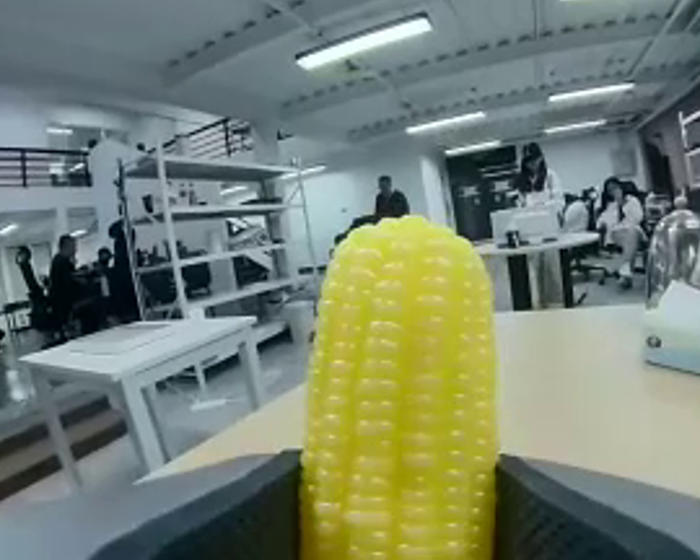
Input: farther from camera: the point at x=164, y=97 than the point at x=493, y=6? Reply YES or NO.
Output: YES
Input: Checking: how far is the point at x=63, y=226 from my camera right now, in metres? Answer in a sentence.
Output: The camera is 7.28 metres from the point at x=63, y=226.
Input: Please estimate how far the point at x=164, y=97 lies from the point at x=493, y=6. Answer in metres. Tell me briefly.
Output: Straight line: 3.34 metres.
